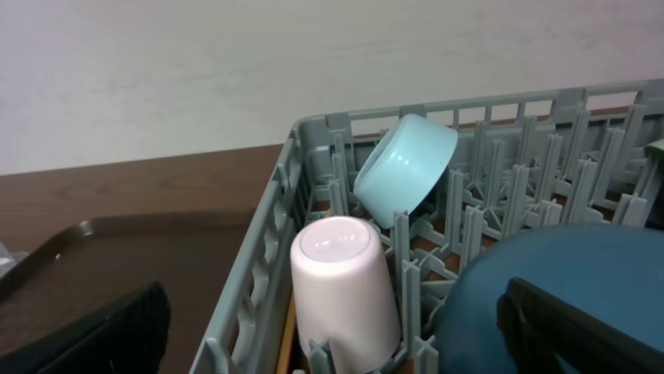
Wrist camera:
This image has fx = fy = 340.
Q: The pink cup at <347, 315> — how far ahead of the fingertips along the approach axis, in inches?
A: Around 3.0 inches to go.
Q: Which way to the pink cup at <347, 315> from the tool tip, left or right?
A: I'm going with right.
